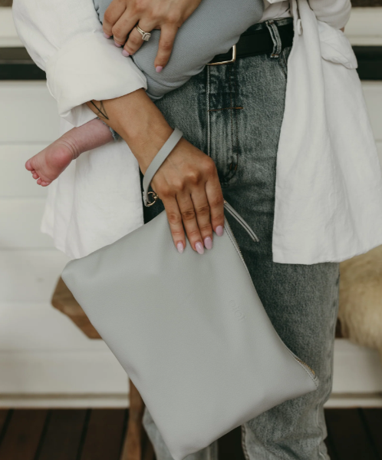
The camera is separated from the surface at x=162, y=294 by 98.5 centimeters.
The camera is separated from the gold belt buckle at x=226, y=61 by 97.1 centimeters.
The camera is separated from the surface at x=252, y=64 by 98.5 centimeters.
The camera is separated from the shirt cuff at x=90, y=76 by 93.6 centimeters.
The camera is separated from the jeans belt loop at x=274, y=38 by 97.8 centimeters.
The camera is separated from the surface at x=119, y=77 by 93.9 centimeters.
